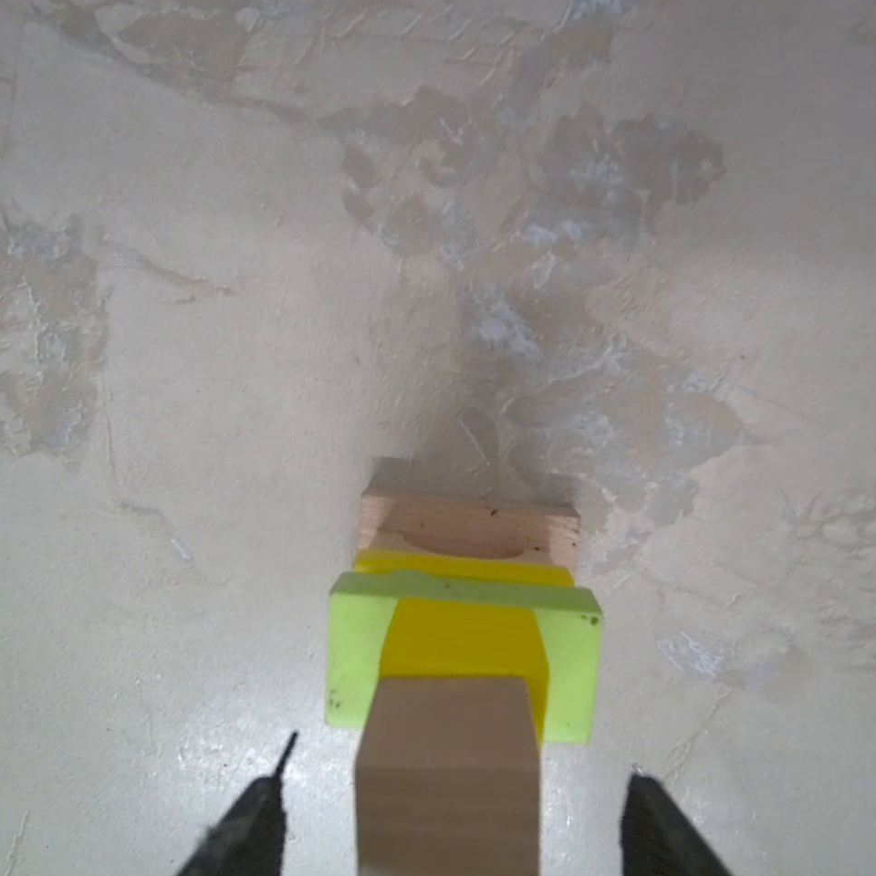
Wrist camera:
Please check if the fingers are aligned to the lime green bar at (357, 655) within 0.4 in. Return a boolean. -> false
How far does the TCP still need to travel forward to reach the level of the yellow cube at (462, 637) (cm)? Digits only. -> 3
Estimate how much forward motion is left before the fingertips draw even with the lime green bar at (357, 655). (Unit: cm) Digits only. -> 4
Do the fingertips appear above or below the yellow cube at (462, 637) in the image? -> below
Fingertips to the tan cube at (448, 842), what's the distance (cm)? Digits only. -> 1
